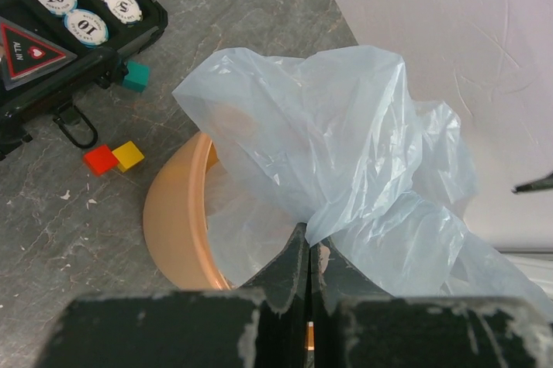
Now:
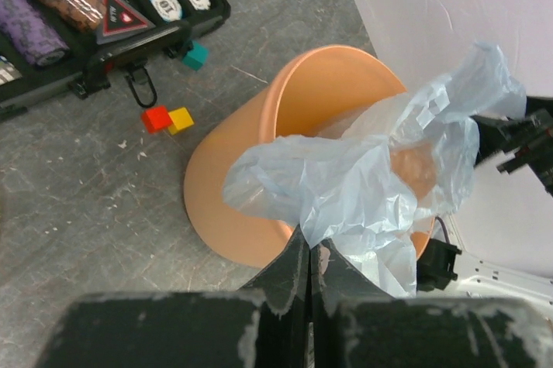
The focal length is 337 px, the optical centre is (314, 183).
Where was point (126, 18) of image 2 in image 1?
[37, 53]
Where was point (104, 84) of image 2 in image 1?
[24, 138]
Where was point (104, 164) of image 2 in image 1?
[47, 222]
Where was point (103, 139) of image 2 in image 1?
[41, 195]
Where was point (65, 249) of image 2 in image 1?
[17, 325]
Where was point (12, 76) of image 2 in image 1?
out of view
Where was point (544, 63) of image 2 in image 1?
[537, 25]
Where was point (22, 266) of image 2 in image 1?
out of view
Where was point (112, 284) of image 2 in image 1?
hidden
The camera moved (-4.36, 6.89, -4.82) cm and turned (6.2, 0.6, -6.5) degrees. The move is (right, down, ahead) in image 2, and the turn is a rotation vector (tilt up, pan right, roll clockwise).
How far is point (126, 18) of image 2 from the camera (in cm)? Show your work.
Same point in image 1: (37, 53)
Lens distortion: small
With the camera's turn undone = (37, 53) rotated by (-6.2, -0.6, 6.5) degrees = (56, 63)
Disparity in x = 56 - 126 = -70 px
Pixels from centre = 56 - 314 = -258 px
Depth = (focal length × move right - pixels from centre × move ahead) / disparity = (337 × (-4.36) - (-258) × (-4.82)) / (-70) = (-1469.32 - 1243.56) / (-70) = -2712.88 / (-70) = 38.8 cm
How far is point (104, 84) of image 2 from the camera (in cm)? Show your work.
Same point in image 1: (24, 138)
Lens distortion: small
With the camera's turn undone = (24, 138) rotated by (-6.2, -0.6, 6.5) degrees = (27, 142)
Disparity in x = 27 - 104 = -77 px
Pixels from centre = 27 - 314 = -287 px
Depth = (focal length × move right - pixels from centre × move ahead) / disparity = (337 × (-4.36) - (-287) × (-4.82)) / (-77) = (-1469.32 - 1383.34) / (-77) = -2852.66 / (-77) = 37.0 cm
